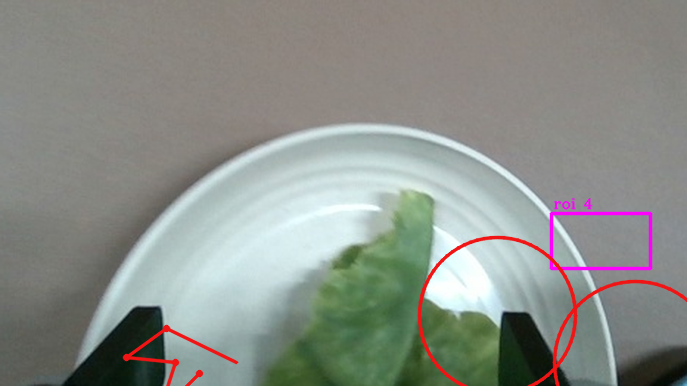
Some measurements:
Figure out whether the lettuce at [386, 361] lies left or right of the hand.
right
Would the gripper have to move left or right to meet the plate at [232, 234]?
left
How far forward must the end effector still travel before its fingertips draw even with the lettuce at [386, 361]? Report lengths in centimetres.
3
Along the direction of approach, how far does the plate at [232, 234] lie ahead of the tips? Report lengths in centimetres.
4
